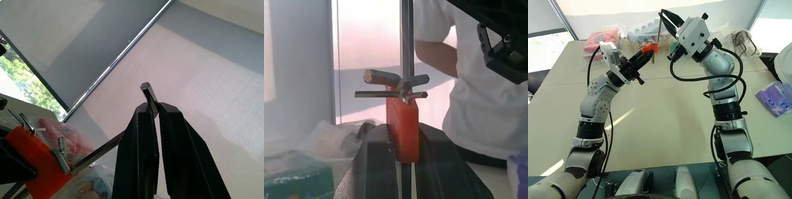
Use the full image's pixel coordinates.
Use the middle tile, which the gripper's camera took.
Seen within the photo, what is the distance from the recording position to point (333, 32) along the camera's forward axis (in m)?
1.08

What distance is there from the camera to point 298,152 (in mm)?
530

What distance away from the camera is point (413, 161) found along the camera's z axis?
84mm

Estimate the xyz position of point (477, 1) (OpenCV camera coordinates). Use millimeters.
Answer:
(36, -43, 127)

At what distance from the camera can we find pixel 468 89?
2.286 feet

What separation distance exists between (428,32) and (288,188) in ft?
1.64

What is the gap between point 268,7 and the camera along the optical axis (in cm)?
82.1

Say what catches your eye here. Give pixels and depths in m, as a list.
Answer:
- green packet (270,196): 0.389 m

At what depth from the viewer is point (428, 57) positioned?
0.78 m

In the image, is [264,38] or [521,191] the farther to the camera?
[264,38]

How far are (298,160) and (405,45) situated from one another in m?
0.45

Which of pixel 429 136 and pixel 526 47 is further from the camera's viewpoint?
pixel 526 47

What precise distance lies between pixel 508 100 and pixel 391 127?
1.882 feet

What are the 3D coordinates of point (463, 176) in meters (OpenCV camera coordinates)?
(0.017, 0.019, 0.070)

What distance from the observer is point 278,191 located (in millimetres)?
401

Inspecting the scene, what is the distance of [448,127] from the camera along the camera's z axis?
786 millimetres

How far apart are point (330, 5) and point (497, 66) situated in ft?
3.27

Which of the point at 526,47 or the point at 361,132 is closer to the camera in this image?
the point at 526,47
